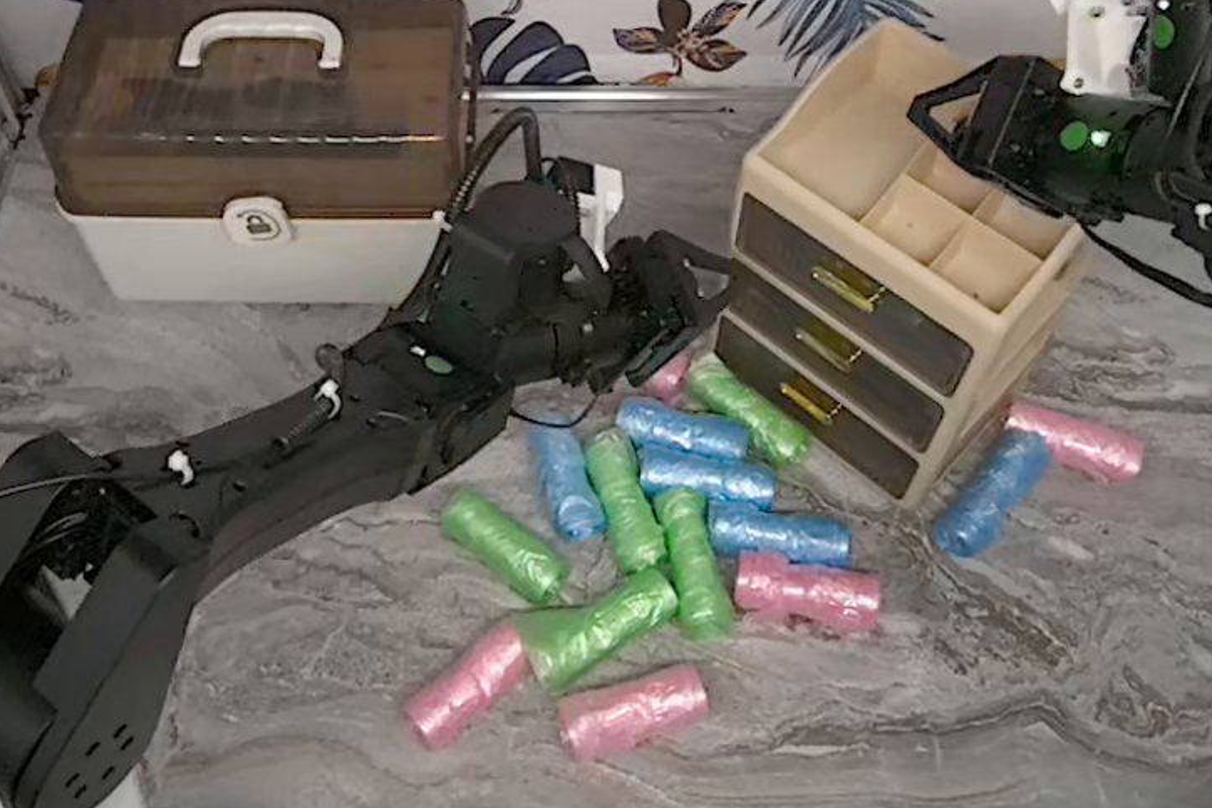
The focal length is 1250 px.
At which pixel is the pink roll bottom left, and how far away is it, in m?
(500, 654), 0.875 m
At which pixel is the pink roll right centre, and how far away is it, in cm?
(835, 602), 88.7 cm
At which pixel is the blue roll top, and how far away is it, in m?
(651, 428), 0.968 m
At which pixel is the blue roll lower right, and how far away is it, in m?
(735, 530), 0.918 m
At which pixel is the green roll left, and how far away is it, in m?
(471, 520), 0.933 m
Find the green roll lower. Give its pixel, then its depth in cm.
(565, 642), 86.0 cm
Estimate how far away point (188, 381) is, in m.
1.036
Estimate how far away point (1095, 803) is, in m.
0.832
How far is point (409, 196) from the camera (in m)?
0.984
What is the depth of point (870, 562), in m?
0.938
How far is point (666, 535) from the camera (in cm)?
91.9
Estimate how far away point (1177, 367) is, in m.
1.044
